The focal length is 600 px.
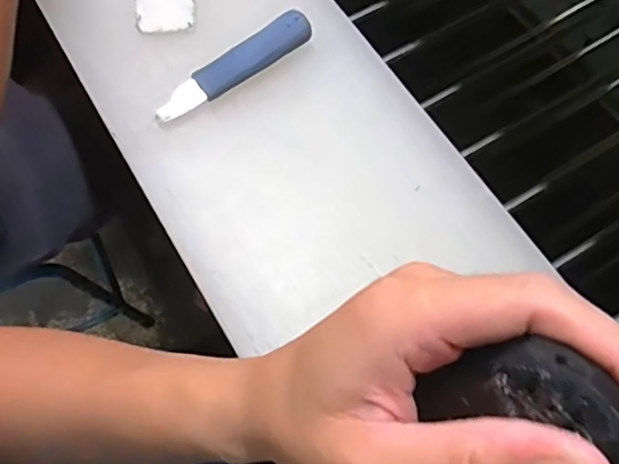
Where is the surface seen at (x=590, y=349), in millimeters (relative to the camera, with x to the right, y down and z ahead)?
(80, 34, 178)

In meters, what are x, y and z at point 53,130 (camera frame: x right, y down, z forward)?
(-0.310, -0.122, 0.714)

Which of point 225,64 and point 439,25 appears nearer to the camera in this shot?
point 225,64

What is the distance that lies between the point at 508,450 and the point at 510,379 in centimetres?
2.0

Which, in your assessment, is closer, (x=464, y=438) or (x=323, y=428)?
(x=464, y=438)

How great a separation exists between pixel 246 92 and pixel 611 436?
42.5 centimetres

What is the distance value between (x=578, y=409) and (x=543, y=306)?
30 mm

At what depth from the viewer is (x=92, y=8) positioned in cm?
53.3

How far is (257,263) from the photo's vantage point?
1.558ft

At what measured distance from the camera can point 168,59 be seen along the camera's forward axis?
0.535 metres

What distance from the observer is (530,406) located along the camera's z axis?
0.586ft

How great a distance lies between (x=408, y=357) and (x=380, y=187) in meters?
0.323

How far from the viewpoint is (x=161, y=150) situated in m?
0.502

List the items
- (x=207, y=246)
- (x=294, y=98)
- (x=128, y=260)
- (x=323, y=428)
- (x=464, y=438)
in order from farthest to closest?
(x=128, y=260)
(x=294, y=98)
(x=207, y=246)
(x=323, y=428)
(x=464, y=438)

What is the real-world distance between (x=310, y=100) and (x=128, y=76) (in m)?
0.160

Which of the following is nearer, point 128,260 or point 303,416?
point 303,416

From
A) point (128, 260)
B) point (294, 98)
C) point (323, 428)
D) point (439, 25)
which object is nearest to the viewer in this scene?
point (323, 428)

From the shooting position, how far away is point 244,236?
48.1cm

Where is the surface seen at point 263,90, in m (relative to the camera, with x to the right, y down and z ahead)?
(-0.041, -0.126, 0.531)

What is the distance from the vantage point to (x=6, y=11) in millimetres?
455

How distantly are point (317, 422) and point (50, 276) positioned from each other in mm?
787

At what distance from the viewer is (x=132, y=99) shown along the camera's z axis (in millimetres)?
508

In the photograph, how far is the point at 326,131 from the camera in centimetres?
52.3
